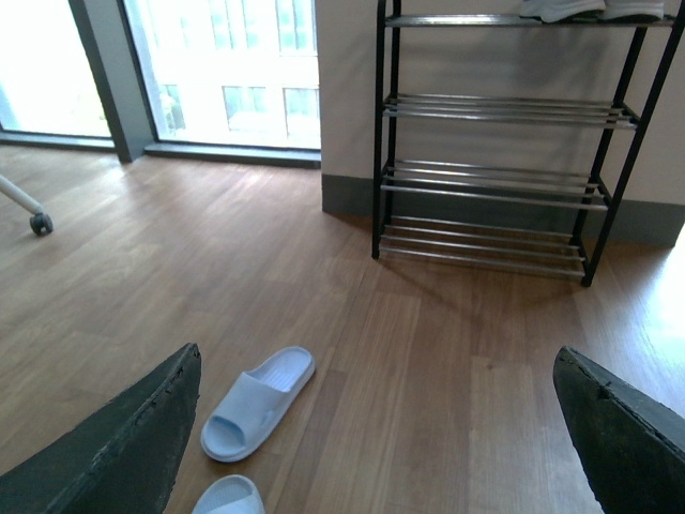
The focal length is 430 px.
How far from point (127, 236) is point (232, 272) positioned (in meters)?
0.364

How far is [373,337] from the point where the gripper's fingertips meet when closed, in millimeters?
750

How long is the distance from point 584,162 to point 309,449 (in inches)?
38.52

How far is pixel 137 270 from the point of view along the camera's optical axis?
103.1 cm

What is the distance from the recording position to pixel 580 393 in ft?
0.290

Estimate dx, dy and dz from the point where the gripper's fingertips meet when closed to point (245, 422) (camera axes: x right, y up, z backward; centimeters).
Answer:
(-15.9, -22.8, -56.2)

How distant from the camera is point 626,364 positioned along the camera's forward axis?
76.5 centimetres

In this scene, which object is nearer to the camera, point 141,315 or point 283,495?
point 283,495

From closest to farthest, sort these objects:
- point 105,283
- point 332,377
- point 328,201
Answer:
point 332,377
point 105,283
point 328,201

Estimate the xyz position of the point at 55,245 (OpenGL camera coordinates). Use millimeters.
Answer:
(-762, 43, -1119)

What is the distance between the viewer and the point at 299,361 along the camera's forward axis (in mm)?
774

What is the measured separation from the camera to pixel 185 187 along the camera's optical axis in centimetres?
144.7

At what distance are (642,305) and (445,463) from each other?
0.612m

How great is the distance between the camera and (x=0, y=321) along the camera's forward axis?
88.0cm

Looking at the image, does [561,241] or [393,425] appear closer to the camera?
[393,425]

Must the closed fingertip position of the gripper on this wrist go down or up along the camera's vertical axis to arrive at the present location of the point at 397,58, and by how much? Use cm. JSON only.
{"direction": "up", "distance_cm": 50.9}

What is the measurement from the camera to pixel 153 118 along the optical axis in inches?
69.57

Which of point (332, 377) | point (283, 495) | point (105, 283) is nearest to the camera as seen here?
point (283, 495)

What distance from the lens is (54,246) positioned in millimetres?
1114

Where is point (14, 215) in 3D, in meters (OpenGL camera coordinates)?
(-0.975, 0.137, -1.253)

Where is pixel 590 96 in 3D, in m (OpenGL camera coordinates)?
(0.580, 0.387, -0.989)

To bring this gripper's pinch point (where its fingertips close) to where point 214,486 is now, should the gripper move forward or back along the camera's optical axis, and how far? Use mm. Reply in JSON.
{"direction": "forward", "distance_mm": 499}

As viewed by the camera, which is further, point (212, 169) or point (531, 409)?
point (212, 169)

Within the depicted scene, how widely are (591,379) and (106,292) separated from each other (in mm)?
1051

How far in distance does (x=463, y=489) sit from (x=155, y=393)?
2.045 feet

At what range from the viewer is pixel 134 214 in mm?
1271
